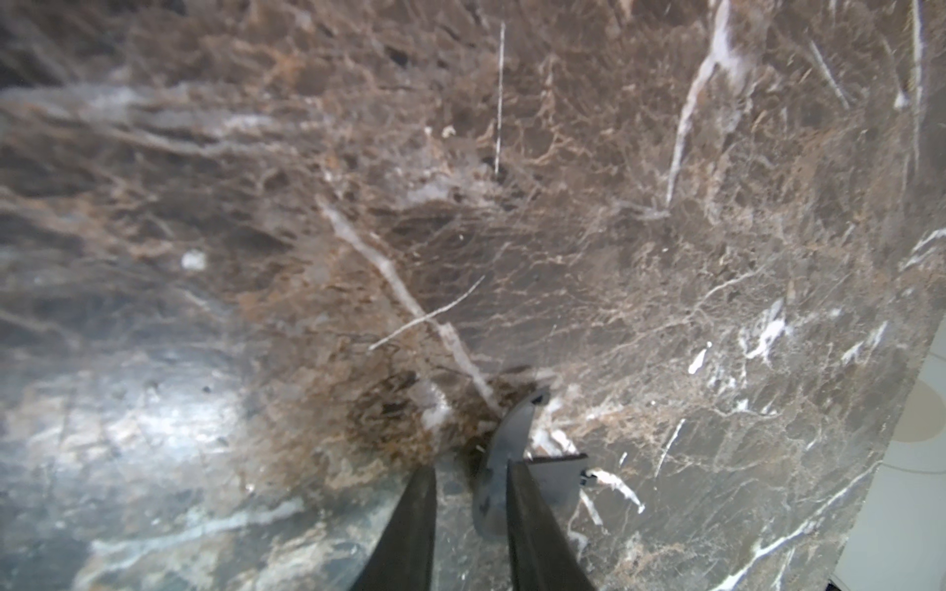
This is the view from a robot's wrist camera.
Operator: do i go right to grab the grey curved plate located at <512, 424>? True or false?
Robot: True
